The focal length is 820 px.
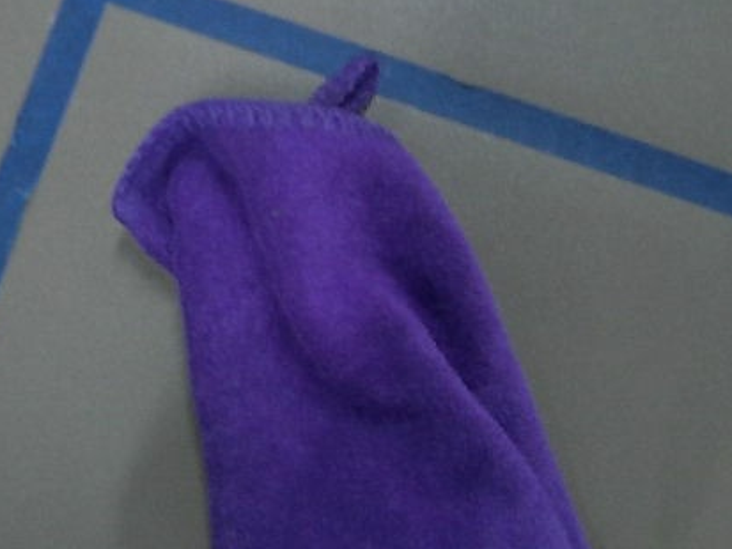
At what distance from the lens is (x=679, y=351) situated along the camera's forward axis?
19.3 cm

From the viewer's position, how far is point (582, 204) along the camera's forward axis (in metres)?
0.195

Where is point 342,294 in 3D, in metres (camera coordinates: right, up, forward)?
(-0.005, -0.004, 0.170)

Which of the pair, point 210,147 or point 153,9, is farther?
point 153,9

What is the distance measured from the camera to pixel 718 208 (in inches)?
7.77

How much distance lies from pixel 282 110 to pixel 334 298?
1.61 inches

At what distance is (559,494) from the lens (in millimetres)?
182

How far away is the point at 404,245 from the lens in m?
0.174

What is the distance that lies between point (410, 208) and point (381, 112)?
0.033 metres

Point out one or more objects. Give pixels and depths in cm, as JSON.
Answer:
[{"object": "towel", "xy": [387, 482], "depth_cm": 17.1}]

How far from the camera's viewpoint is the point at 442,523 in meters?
0.170

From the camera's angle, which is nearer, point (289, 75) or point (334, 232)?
point (334, 232)

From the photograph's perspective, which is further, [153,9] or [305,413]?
[153,9]

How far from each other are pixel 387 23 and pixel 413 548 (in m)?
0.120

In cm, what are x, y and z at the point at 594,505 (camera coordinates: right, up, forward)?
(5.3, -5.4, 18.8)

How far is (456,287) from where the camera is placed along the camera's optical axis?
17.6cm

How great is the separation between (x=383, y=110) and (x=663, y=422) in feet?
0.322

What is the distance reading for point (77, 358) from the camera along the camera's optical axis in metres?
0.185
